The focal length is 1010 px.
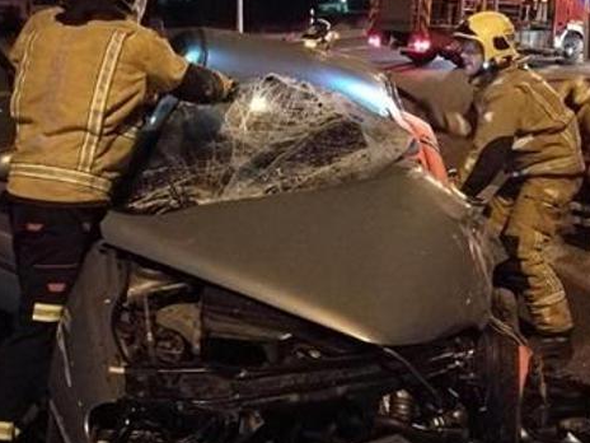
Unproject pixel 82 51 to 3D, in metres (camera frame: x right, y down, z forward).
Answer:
(-0.66, -0.53, 3.13)

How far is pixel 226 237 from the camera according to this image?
294 centimetres

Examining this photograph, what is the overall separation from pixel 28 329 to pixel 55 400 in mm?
400

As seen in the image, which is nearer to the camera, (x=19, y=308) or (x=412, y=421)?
(x=412, y=421)

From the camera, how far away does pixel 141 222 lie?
3038 mm

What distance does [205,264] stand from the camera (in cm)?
283

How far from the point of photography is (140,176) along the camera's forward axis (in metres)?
3.41

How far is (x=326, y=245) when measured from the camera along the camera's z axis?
2.92 meters

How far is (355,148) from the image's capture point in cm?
344

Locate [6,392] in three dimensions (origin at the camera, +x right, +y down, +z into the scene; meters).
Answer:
(-0.94, 0.55, 3.29)

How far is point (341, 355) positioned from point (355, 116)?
45.5 inches

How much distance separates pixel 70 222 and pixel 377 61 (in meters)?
21.5

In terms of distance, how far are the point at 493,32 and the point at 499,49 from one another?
9 cm

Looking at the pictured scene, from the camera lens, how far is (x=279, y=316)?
281cm

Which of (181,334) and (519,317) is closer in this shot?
(181,334)

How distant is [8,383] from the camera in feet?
10.8

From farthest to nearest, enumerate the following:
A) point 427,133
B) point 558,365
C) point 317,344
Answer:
point 427,133, point 558,365, point 317,344

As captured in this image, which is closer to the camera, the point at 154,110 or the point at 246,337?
the point at 246,337

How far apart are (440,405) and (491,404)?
195 millimetres

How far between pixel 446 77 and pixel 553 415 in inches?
593

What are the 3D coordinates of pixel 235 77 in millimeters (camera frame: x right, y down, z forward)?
(-278, -678, 4723)

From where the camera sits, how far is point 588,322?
540 centimetres

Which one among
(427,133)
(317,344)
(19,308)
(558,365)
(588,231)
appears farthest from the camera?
(588,231)
